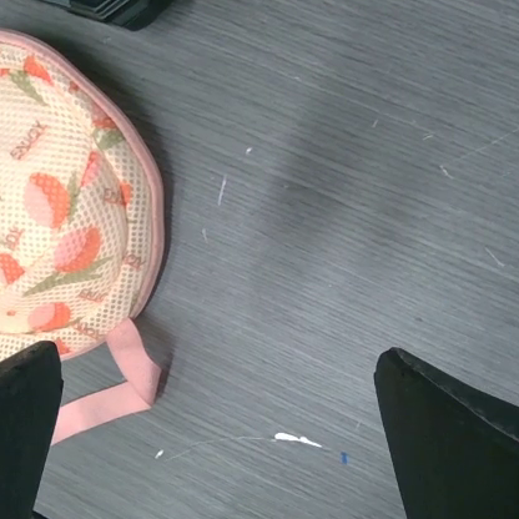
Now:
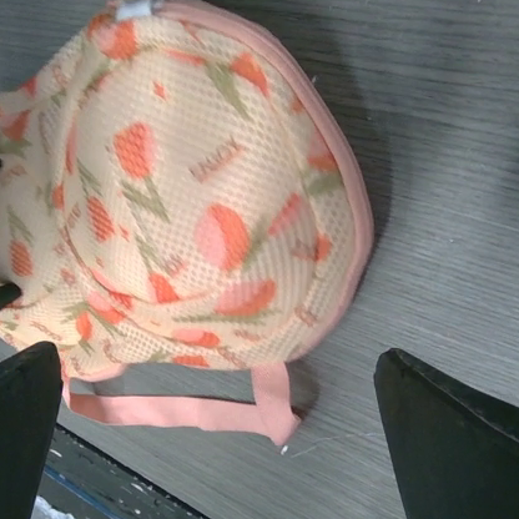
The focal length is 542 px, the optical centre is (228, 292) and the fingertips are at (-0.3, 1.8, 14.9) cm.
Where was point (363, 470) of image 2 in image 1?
[229, 470]
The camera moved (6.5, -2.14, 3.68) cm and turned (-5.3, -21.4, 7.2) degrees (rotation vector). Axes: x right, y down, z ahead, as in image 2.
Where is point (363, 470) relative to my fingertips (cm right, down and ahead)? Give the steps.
In image 1: (229, 470)
Lens distortion: small
Corrected for the turn = (229, 470) rotated by (5.3, 21.4, -7.2) degrees = (460, 413)
Disparity in x = 460 - 363 = 97 px
Pixels from centre = 460 - 228 = 232 px
Depth = (focal length * move right - pixels from centre * move ahead) / disparity = (542 * 6.5 - 232 * 3.68) / 97 = (3523 - 853.76) / 97 = 2669.24 / 97 = 27.5 cm
Right of the camera = (x - centre x) * depth / focal length = (363 - 228) * 27.5 / 542 = 6.8 cm
Down from the camera = (y - centre y) * depth / focal length = (470 - 292) * 27.5 / 542 = 9.0 cm
Offset = (right, down, depth) - fingertips = (6.8, 9.0, 27.5) - (-0.3, 1.8, 14.9) = (7.1, 7.2, 12.6) cm
Is that point where the fingertips would close? no
